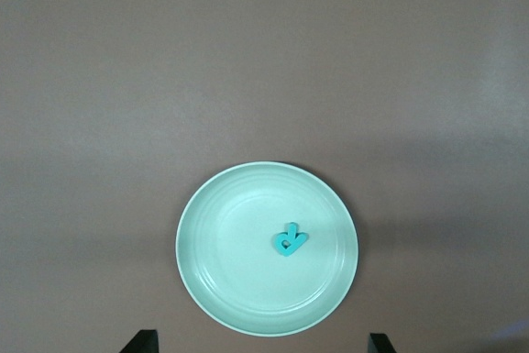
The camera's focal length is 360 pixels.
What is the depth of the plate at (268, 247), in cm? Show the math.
Physical size ≈ 19.9 cm
Opposite edges: (176, 248), (357, 248)
Apparent size = 357 - 176 = 181 px
Depth = focal length × physical size / apparent size = 360 × 19.9 / 181 = 39.6 cm
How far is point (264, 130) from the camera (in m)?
0.39
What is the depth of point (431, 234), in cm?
40.2
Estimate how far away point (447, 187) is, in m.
0.39
